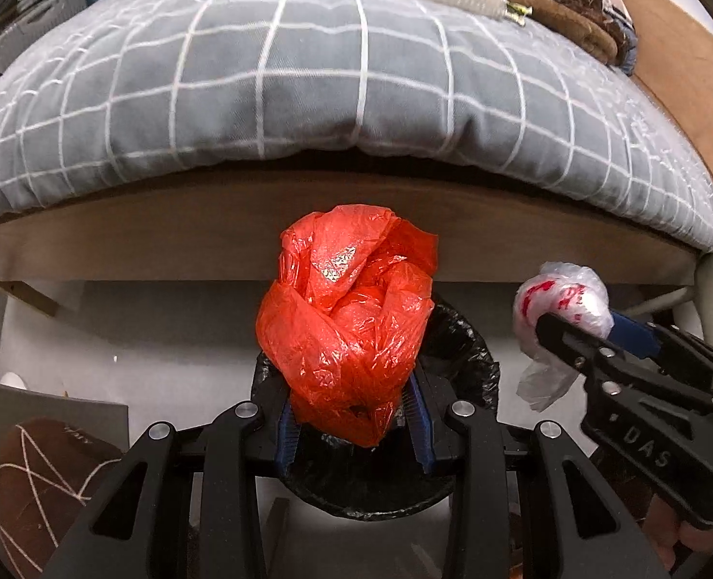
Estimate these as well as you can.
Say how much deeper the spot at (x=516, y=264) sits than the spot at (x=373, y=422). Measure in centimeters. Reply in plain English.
It's 25.0 cm deeper.

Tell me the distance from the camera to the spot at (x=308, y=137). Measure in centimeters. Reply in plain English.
It's roughly 13.1 cm from the lens.

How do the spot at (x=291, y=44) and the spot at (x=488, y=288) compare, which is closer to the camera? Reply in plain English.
The spot at (x=291, y=44) is the nearer one.

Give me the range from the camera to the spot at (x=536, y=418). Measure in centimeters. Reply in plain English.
Close to 57.8 cm.

